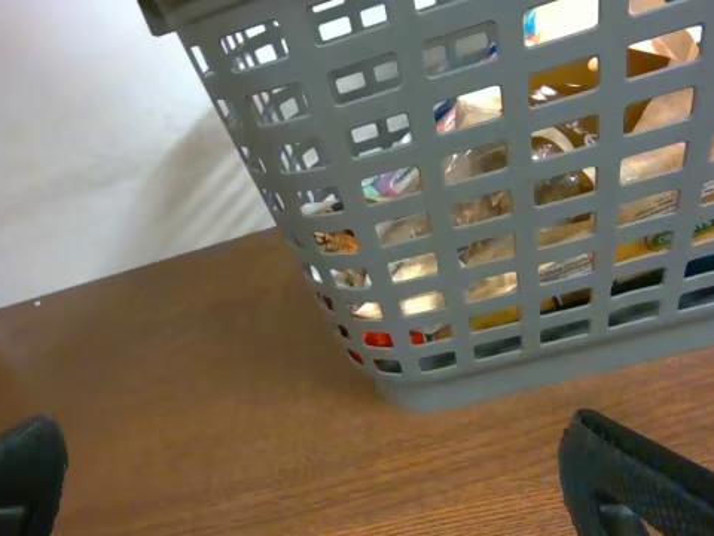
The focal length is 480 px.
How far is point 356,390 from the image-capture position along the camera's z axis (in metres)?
0.34

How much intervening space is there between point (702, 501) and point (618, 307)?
22.2 centimetres

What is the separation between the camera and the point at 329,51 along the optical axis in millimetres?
175

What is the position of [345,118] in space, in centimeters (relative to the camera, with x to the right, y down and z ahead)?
(-0.5, -5.9, 19.0)

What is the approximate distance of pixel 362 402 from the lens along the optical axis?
33.3cm

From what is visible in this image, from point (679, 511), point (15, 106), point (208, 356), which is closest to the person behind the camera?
point (679, 511)

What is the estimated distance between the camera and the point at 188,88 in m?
0.54

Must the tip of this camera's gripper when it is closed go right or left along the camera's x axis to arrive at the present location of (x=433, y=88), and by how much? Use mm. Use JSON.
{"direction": "right", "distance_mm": 36}

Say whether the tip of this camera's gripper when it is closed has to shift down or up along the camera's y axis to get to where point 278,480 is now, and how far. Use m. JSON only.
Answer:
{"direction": "down", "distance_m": 0.098}

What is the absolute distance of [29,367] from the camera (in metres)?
0.49

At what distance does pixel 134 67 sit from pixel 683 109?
1.697ft

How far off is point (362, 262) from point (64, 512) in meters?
0.28

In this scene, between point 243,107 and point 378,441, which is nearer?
point 243,107

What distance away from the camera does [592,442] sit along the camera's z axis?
86 mm

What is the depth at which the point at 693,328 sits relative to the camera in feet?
0.96

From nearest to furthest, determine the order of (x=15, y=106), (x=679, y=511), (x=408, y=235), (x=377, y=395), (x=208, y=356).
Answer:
1. (x=679, y=511)
2. (x=408, y=235)
3. (x=377, y=395)
4. (x=208, y=356)
5. (x=15, y=106)

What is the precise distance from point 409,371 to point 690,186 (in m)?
0.17

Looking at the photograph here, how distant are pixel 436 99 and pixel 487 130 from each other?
2.5 centimetres

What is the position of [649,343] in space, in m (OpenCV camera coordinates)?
(0.175, 0.045, 0.299)

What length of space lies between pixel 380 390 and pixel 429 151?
192 mm

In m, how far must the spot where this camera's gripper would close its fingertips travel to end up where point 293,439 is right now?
0.24

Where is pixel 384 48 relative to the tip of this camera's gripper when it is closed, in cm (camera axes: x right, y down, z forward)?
(1.7, -11.3, 8.1)

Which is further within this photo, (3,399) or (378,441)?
(3,399)

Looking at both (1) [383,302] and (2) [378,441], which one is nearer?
(1) [383,302]

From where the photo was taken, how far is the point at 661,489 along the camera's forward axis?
70mm

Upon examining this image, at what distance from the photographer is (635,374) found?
0.30 m

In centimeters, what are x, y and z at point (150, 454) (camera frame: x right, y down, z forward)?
(-15.0, 13.6, 34.1)
